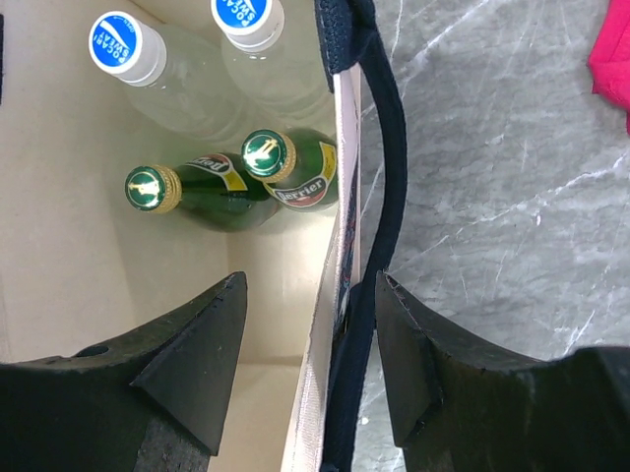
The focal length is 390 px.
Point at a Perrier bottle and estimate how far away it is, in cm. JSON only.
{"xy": [211, 187], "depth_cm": 26.1}
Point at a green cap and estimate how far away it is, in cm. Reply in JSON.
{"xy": [152, 186], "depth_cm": 21.2}
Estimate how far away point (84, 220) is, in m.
0.225
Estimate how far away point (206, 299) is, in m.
0.112
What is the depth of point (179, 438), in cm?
8.2
